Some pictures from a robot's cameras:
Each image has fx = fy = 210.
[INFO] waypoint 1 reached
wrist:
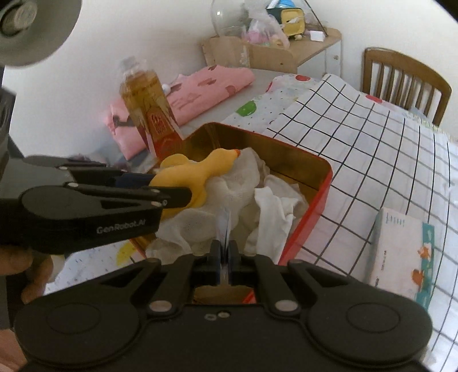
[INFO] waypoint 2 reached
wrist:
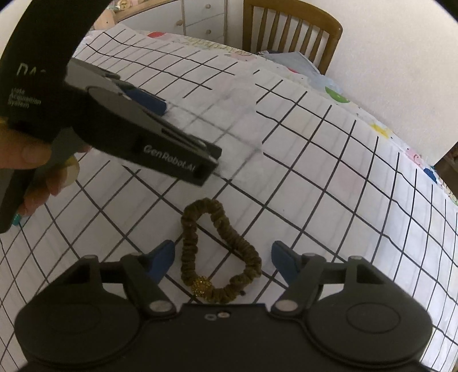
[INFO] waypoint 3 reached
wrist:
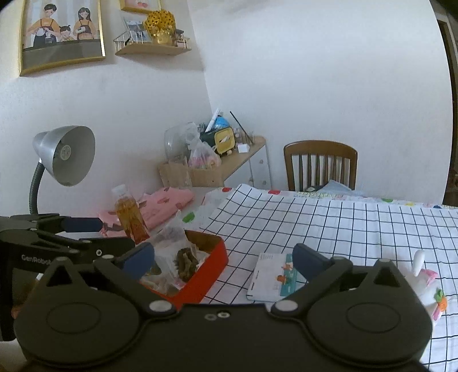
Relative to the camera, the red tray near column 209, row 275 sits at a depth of 0.41m.
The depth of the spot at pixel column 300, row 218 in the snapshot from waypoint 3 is 0.56m.
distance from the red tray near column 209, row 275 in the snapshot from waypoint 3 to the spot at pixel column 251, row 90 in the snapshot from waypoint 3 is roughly 1.17m
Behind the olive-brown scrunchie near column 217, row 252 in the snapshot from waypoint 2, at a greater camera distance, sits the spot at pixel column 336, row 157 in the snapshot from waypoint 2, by 0.04m.
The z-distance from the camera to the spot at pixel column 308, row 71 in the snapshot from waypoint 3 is 1.00m.
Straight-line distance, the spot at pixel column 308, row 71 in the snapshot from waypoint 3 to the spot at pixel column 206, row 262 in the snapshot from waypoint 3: 1.15m.
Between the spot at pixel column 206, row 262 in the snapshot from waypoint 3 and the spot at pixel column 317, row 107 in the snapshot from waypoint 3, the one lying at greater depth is the spot at pixel column 317, row 107 in the snapshot from waypoint 3.
